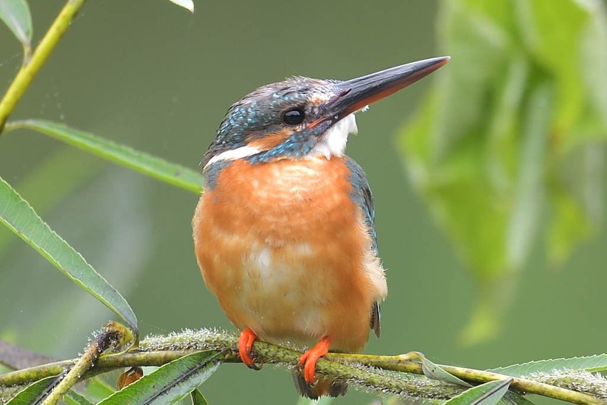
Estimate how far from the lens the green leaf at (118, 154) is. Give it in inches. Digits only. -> 13.8
